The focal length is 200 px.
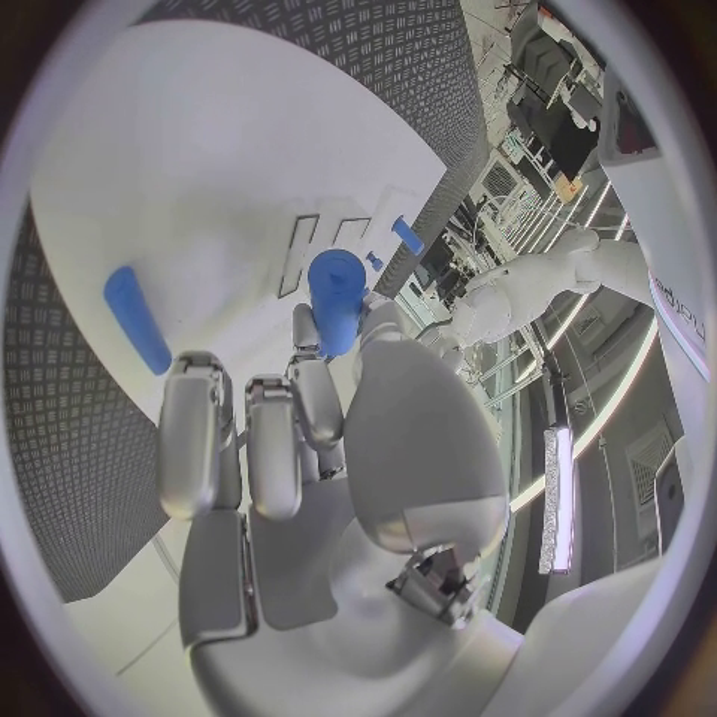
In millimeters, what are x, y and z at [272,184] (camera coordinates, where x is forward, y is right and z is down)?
(82, -40, -71)

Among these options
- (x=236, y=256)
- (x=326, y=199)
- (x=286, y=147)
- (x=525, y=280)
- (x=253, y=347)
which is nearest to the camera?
(x=286, y=147)

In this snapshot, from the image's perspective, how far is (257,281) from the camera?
122mm

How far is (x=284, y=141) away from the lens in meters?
0.069

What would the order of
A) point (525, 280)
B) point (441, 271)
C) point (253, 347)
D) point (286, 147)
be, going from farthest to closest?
point (441, 271) > point (525, 280) > point (253, 347) > point (286, 147)

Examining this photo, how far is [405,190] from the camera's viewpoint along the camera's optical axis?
193 millimetres

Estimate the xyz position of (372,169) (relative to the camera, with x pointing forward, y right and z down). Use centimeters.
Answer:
(13.0, 1.6, -11.9)

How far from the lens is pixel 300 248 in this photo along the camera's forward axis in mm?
121

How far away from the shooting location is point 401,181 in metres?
0.174

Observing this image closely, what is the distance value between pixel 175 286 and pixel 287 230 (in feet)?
0.231

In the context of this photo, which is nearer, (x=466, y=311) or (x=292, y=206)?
(x=292, y=206)

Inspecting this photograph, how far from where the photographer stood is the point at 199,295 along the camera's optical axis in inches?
3.47

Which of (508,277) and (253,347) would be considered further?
(508,277)

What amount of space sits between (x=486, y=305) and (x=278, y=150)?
1.210ft

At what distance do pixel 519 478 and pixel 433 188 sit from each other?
2.431 metres

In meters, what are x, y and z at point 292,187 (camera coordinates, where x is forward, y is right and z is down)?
(0.092, -0.033, -0.076)

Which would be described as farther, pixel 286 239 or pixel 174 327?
pixel 286 239

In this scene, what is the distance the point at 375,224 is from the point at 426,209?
0.185m

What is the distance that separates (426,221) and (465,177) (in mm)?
146

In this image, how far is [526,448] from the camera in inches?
64.63

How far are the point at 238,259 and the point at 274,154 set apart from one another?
5.0 centimetres

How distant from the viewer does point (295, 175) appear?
88mm

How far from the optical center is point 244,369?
6.98 inches
